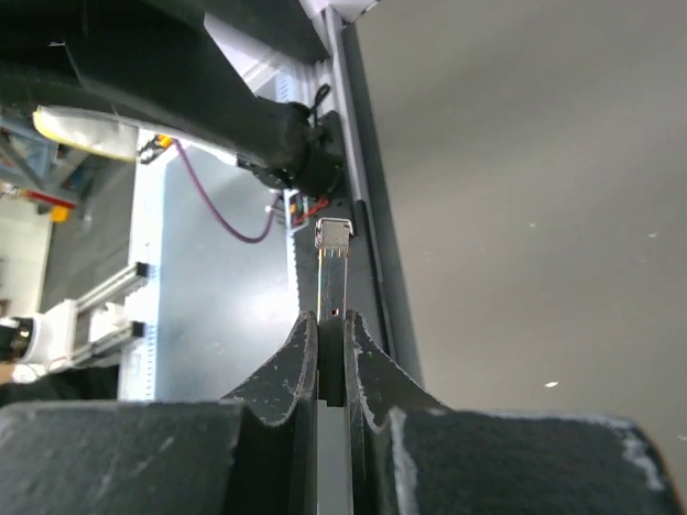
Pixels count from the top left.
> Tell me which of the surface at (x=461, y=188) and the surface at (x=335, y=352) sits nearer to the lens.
surface at (x=335, y=352)
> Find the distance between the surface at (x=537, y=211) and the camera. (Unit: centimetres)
39.8
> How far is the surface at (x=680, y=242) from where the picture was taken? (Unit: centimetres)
32.2
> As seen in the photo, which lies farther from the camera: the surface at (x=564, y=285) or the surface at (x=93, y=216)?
surface at (x=93, y=216)
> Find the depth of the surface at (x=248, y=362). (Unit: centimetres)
59.9
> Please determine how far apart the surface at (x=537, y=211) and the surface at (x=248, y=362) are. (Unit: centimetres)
41.7
